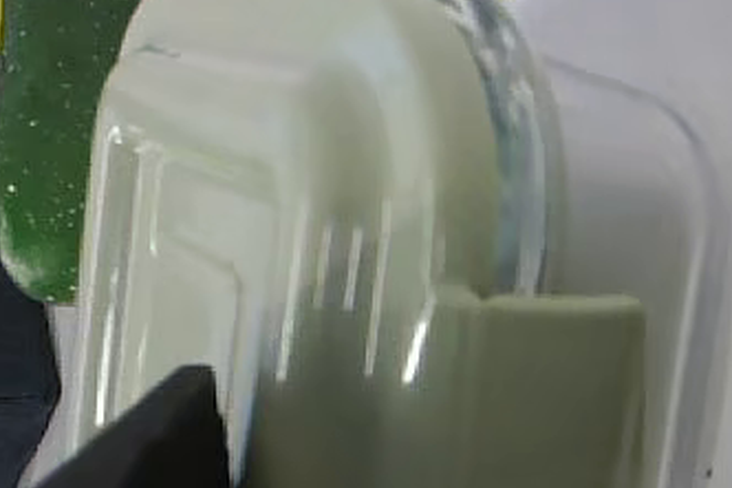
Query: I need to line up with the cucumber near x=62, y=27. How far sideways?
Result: Left: 117 mm.
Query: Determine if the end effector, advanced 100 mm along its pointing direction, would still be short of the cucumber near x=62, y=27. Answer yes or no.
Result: Yes.
